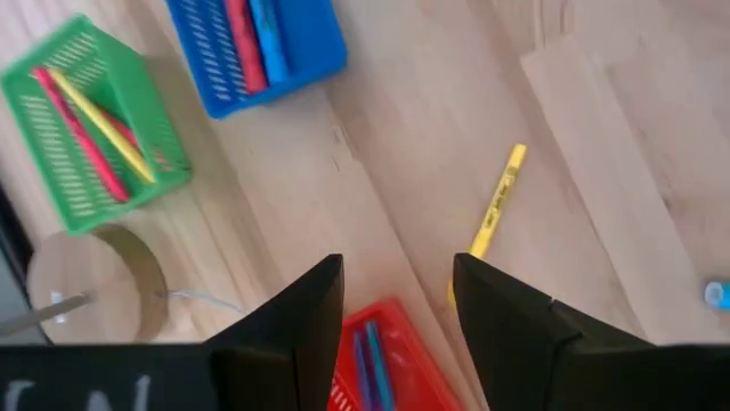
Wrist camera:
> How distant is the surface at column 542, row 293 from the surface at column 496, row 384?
about 2.2cm
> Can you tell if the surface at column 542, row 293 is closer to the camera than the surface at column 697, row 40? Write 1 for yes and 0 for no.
1
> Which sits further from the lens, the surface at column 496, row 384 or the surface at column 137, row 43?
the surface at column 137, row 43
